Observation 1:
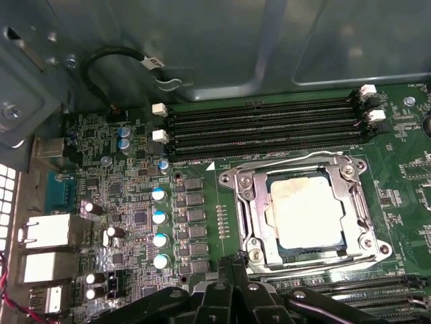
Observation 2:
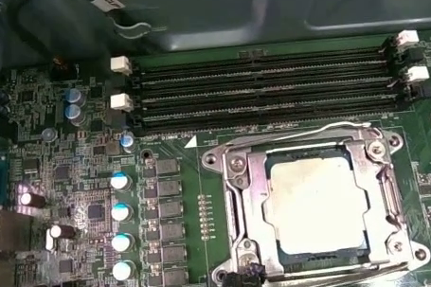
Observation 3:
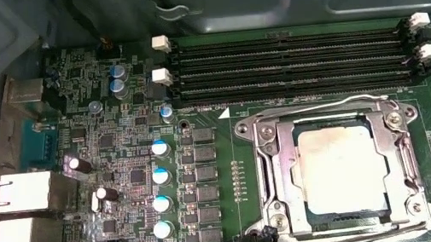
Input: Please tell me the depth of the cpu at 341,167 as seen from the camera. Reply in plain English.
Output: 17.4 cm.
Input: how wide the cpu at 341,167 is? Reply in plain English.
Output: 4.5 cm or so.
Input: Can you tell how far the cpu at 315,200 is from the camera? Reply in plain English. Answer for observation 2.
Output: I'd say 17.8 cm.
